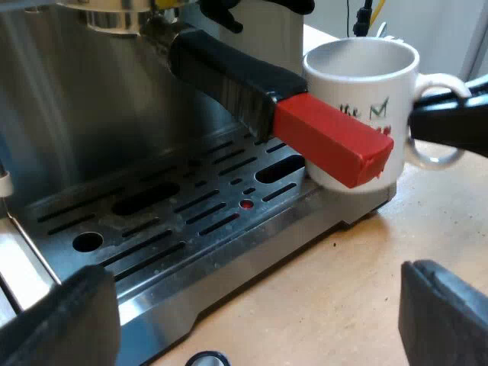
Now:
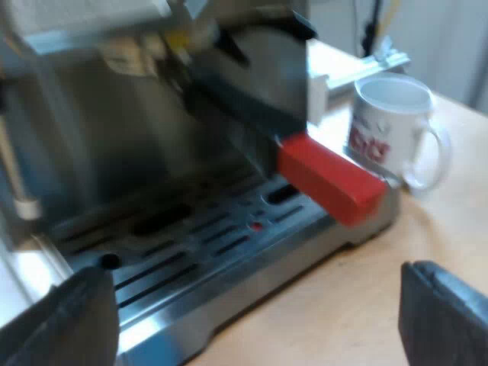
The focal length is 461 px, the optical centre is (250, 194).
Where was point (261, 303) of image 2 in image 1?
[251, 285]
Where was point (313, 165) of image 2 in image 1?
[313, 125]
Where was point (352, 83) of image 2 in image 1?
hidden
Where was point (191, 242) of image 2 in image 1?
[178, 221]
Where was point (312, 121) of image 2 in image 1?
hidden
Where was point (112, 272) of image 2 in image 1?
[92, 252]
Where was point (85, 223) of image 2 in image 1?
[63, 201]
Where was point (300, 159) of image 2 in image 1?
[298, 119]
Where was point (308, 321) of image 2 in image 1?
[300, 303]
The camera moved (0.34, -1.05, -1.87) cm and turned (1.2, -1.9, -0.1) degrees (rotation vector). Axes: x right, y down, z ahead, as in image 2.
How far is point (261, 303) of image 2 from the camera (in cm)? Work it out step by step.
Match in image 1: (251, 285)
Lens distortion: small
With the camera's turn undone = (251, 285) rotated by (-1.2, 1.9, 0.1) degrees = (266, 295)
Disparity in y = 295 - 303 = -8 px, too small to triangulate
Estimated depth: about 38.0 cm
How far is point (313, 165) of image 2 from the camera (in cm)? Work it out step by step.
Match in image 1: (313, 125)
Lens distortion: small
With the camera's turn undone = (313, 125) rotated by (-1.2, 1.9, 0.1) degrees = (329, 135)
Disparity in y = 135 - 165 = -30 px
Pixels from centre = 135 - 194 = -59 px
Depth = (focal length * move down - pixels from centre * move ahead) / disparity = (461 * (-1.05) - (-59) * (-1.87)) / (-30) = (-484.05 - 110.33) / (-30) = -594.38 / (-30) = 19.8 cm
